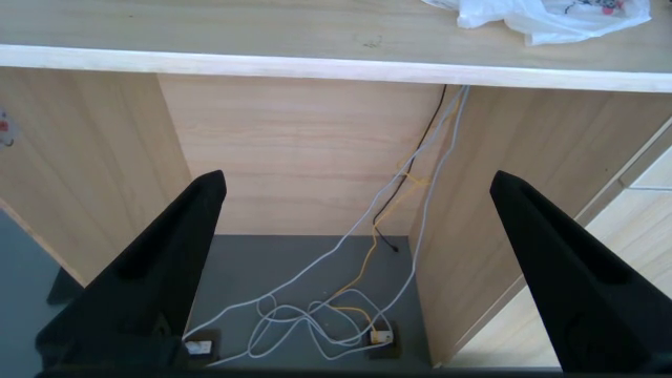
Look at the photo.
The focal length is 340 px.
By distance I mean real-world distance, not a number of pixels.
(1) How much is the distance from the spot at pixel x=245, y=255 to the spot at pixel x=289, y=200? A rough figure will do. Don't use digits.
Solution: Twenty-eight centimetres.
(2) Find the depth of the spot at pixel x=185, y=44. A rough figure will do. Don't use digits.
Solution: Twenty-eight centimetres.
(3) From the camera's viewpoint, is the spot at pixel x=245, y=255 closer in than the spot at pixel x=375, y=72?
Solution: No.
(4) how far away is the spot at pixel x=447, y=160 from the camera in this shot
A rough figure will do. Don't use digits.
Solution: Ninety-eight centimetres.
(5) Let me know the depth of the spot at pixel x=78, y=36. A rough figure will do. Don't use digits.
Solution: Twenty-eight centimetres.
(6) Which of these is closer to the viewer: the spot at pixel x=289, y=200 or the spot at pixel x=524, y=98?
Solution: The spot at pixel x=524, y=98.
